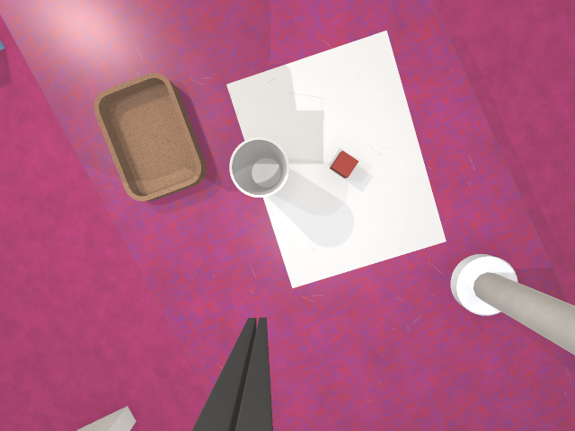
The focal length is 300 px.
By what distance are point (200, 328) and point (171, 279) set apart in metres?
0.09

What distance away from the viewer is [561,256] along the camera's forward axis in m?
1.16

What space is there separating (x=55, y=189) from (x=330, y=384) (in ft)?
4.12

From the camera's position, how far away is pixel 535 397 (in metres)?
0.47

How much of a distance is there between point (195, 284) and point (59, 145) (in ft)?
3.54

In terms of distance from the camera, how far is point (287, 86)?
1.455 ft

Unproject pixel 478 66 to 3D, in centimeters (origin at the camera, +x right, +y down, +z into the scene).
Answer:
(70.6, -55.0, 111.1)

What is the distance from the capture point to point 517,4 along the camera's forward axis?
109.2cm

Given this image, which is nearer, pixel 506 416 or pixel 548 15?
pixel 506 416

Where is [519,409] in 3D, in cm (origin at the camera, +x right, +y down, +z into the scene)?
(36.9, 30.7, 47.7)

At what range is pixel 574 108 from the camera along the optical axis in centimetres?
111.7

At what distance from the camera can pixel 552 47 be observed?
110.1cm

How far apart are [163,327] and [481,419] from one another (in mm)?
1101

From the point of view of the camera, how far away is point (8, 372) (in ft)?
4.07

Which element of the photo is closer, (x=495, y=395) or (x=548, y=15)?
(x=495, y=395)

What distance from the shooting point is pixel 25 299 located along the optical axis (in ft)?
3.98

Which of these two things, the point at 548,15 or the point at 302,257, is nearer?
the point at 302,257
